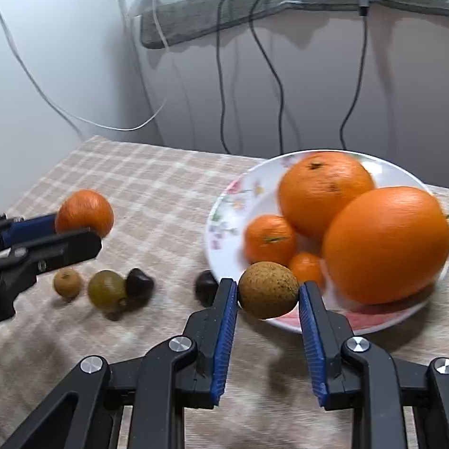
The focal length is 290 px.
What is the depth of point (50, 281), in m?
0.22
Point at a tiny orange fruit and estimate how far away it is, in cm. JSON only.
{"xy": [268, 237], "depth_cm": 18.9}
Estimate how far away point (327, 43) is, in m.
0.37
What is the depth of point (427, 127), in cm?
38.5
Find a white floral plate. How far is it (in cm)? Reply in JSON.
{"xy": [250, 196], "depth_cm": 24.4}
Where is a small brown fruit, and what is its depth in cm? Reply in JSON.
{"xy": [268, 288], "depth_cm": 11.6}
